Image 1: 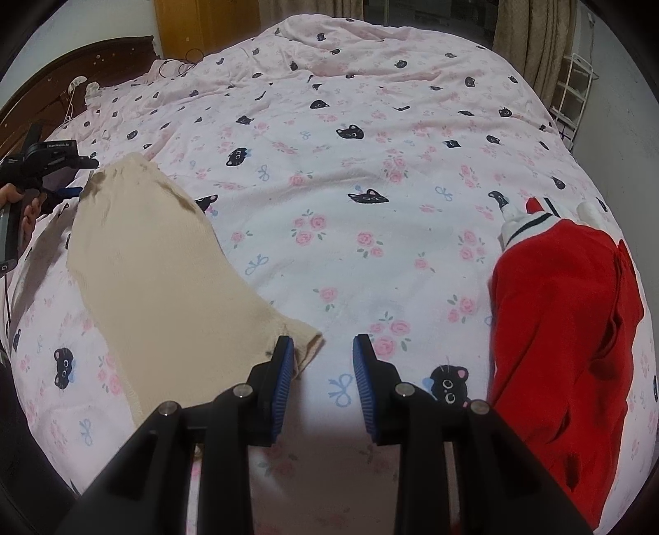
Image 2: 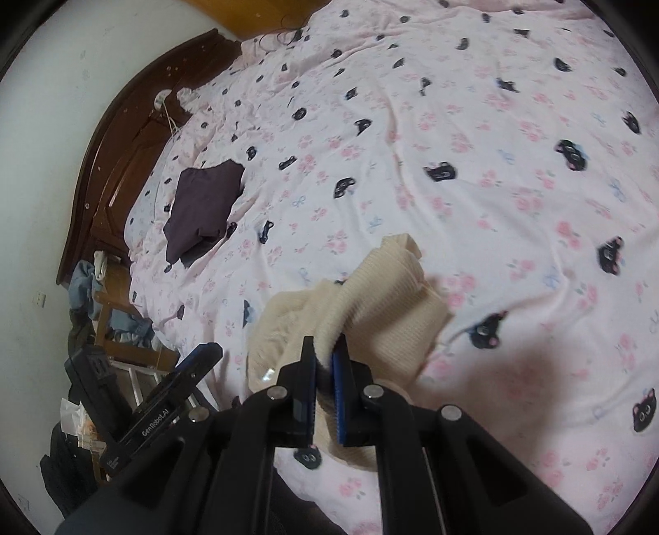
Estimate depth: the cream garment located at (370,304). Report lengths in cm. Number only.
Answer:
12.8
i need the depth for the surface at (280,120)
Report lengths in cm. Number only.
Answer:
47.9
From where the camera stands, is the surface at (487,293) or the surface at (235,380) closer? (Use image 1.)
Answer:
surface at (235,380)
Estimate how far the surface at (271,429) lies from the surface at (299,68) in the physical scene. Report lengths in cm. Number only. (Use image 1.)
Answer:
76.2
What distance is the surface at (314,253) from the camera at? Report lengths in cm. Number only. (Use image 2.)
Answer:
26.7
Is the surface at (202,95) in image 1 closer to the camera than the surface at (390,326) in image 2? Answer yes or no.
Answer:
No
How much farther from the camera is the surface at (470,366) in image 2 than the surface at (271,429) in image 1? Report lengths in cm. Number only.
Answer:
7.2
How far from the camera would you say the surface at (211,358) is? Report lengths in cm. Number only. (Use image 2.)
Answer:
20.5
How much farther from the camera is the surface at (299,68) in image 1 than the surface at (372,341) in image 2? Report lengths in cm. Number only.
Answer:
38.4
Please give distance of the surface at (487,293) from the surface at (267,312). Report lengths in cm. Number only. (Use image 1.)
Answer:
14.8
